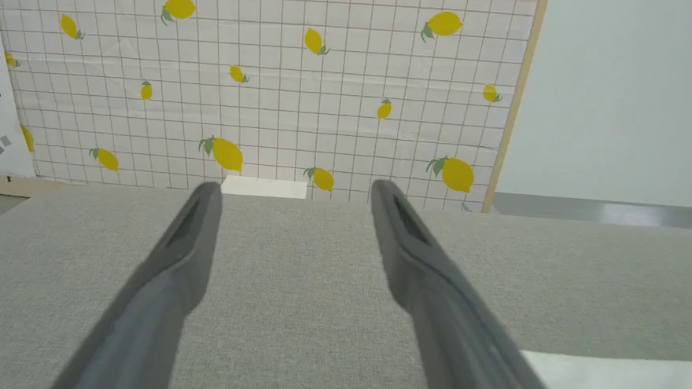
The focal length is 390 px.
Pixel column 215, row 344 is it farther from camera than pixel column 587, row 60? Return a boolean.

false

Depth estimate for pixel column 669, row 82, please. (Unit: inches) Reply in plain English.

From the viewpoint of this photo, pixel column 669, row 82 is 44.1in away.

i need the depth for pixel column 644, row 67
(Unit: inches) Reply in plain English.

From where the picture was taken, pixel column 644, row 67 is about 43.1in away.

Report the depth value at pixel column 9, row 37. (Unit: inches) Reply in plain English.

As far as I can tell, pixel column 9, row 37 is 31.7in from the camera.

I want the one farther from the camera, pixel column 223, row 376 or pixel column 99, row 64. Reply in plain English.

Of pixel column 223, row 376 and pixel column 99, row 64, the more remote from the camera is pixel column 99, row 64.

